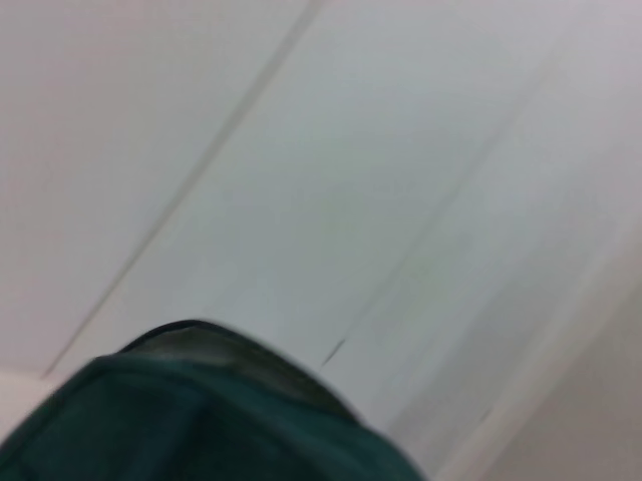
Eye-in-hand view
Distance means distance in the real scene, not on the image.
| point 487,445 to point 137,229 straight line | 1223 millimetres |
| point 593,244 depth from viewpoint | 1241 millimetres |
| point 332,316 distance to camera | 784 millimetres |
| point 324,310 distance to camera | 764 millimetres |
| distance camera to point 307,330 | 763 millimetres |
| lens-to-point 375,196 distance | 707 millimetres |
| camera-to-point 487,445 distance | 1486 millimetres |
| point 137,229 depth from viewpoint | 523 millimetres |
